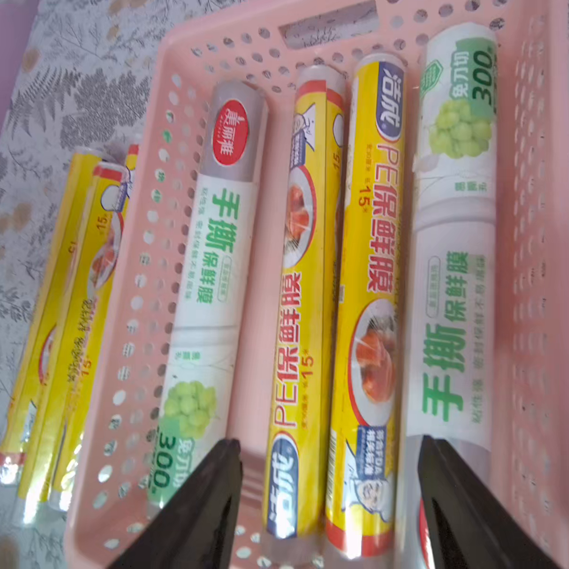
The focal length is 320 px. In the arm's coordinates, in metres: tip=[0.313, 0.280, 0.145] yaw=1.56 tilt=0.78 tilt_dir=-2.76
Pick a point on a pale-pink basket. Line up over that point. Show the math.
Pale-pink basket: at (229, 44)
Where the gripper would land: (390, 415)
Offset right in the picture: about -0.099 m
Offset up in the picture: about 0.237 m
Picture right, in the arm's axes = (cos(yaw), sin(yaw)) = (cos(1.56), sin(1.56)) = (0.011, 1.000)
Picture up, in the arm's axes = (-sin(yaw), cos(yaw)) = (-1.000, 0.011)
Move = offset right * picture right + offset up * picture up = -0.099 * (0.011, 1.000) + 0.237 * (-1.000, 0.011) = (-0.238, -0.096) m
Target = tip + move = (0.313, 0.280) + (-0.238, -0.096) = (0.075, 0.184) m
Distance to move = sqrt((-0.238)^2 + (-0.096)^2) = 0.257 m
Lined up to begin with (within 0.02 m)? 0.257 >= 0.02, so no
